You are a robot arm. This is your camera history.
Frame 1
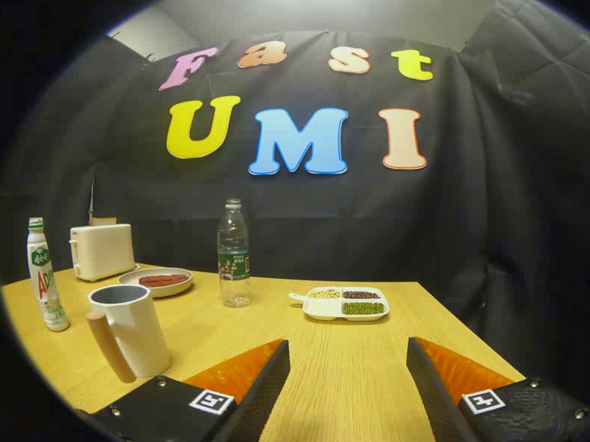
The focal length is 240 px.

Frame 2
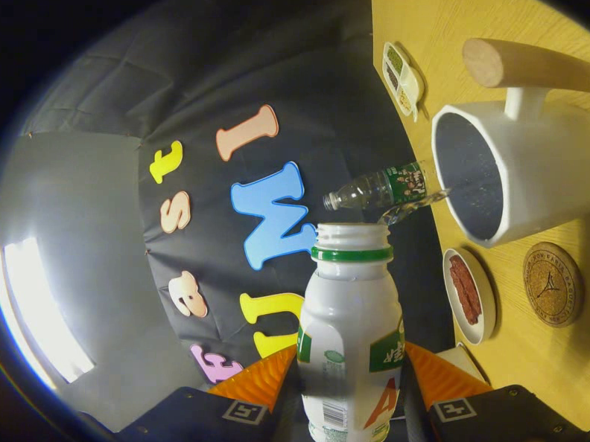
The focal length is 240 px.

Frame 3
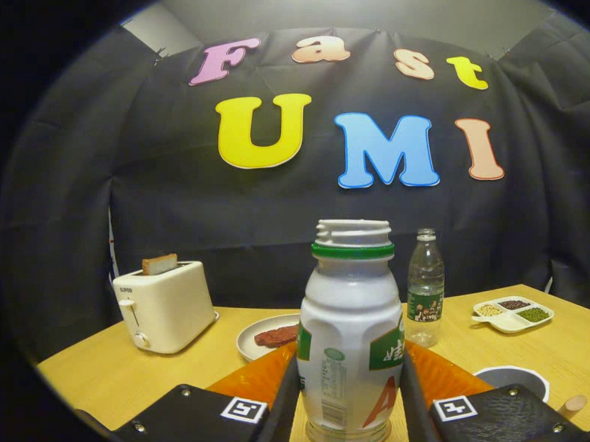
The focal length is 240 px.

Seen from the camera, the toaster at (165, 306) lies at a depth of 343 millimeters.
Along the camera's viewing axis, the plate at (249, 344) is 341 millimeters out.
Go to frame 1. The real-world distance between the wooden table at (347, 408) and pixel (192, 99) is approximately 1156 millimeters.
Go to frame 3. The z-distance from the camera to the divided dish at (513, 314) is 281 millimeters.
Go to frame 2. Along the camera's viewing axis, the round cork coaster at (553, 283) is 110 millimeters out.
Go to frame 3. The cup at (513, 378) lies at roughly 84 millimeters from the camera.
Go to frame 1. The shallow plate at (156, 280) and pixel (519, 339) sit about 1110 millimeters from each other.
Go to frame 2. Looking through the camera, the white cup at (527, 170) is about 58 millimeters away.
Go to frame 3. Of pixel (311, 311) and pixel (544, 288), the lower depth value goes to pixel (311, 311).
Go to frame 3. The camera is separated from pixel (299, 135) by 707 millimeters.
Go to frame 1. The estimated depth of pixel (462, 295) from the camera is 674 millimeters.
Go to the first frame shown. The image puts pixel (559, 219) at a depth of 384 millimeters.
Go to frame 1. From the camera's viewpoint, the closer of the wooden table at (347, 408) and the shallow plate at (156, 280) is the wooden table.
